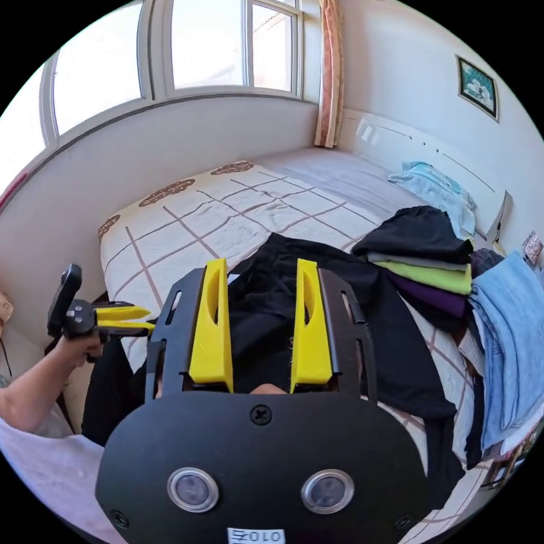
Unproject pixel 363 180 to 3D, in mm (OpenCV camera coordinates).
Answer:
(607, -613, 990)

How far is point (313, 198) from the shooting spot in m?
0.732

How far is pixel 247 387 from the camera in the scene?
10.14 inches

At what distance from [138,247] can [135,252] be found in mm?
22

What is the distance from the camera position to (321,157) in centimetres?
125.1

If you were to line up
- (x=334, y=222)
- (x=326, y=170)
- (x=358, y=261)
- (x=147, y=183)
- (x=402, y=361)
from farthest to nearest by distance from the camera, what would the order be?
1. (x=326, y=170)
2. (x=147, y=183)
3. (x=334, y=222)
4. (x=358, y=261)
5. (x=402, y=361)

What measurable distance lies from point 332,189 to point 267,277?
26.95 inches

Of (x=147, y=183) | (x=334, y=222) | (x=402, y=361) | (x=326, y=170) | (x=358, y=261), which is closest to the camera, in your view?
(x=402, y=361)

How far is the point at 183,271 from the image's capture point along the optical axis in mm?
443

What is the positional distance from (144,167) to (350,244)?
1077mm

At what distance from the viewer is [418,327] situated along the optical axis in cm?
33.7

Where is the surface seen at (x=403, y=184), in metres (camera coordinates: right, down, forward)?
(1.013, -0.687, 1.039)

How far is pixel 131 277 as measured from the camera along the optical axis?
0.421 m

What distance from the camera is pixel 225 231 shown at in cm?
56.2

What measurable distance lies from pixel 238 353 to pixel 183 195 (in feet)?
2.621

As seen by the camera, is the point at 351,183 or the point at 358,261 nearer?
the point at 358,261

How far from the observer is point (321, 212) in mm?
658

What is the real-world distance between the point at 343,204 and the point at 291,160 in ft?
2.197

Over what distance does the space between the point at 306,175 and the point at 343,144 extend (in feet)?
3.815

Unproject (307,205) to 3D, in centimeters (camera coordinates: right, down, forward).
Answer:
(14.5, -27.4, 68.6)

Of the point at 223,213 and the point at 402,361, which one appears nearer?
the point at 402,361

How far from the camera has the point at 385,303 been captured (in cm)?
38.4
